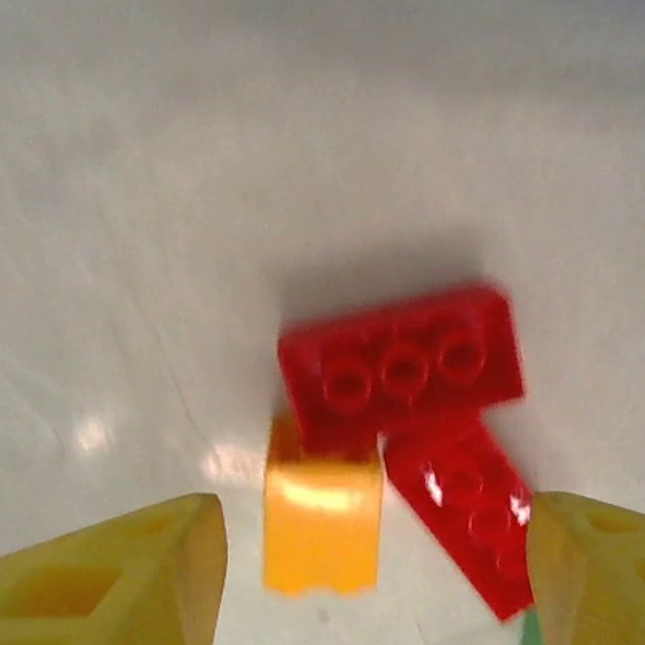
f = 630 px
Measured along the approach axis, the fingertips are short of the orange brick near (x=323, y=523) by 5.7 cm.
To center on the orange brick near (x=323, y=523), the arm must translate left.
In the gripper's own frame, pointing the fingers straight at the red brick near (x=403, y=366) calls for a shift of 0.9 cm right and 2.4 cm down.
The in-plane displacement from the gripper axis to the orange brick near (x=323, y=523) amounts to 1.3 cm left and 6.0 cm down.
